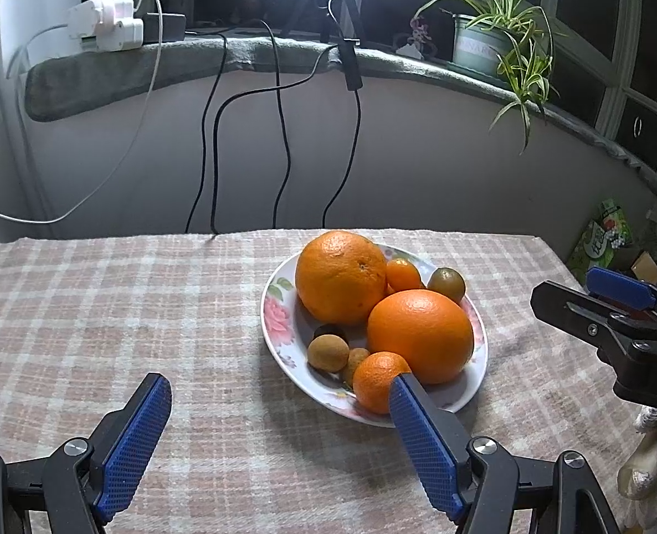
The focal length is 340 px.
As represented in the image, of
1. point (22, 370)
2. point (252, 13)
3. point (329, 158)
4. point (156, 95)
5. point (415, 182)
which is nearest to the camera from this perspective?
point (22, 370)

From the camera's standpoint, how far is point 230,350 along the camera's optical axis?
24.0cm

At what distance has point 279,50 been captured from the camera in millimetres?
358

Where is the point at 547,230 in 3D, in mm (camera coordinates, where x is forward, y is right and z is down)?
(670, 513, -90)

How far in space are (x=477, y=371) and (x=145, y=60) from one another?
0.47 metres

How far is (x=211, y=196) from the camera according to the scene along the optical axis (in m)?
0.46

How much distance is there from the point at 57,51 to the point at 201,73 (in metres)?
0.36

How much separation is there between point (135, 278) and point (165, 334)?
0.241 ft

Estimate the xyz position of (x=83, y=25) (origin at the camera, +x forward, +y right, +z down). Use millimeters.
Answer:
(257, -284, -312)

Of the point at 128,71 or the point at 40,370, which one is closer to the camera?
the point at 40,370

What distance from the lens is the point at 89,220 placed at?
429 mm

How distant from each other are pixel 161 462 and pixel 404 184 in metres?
0.49

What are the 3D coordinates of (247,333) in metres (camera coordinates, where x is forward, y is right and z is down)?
(0.255, -0.063, 0.051)

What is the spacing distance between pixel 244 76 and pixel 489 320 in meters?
0.39

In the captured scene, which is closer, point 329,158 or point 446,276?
point 446,276

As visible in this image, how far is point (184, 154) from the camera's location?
1.357ft

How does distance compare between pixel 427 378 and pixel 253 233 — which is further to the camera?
pixel 253 233

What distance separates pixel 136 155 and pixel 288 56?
0.795 feet

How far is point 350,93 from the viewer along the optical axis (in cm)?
41.7

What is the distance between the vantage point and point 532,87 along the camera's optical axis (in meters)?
0.35

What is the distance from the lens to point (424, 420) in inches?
3.34

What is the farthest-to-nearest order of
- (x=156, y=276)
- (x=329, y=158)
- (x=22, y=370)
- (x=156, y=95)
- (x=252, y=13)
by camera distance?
(x=252, y=13)
(x=329, y=158)
(x=156, y=95)
(x=156, y=276)
(x=22, y=370)

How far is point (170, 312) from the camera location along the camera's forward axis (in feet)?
0.84
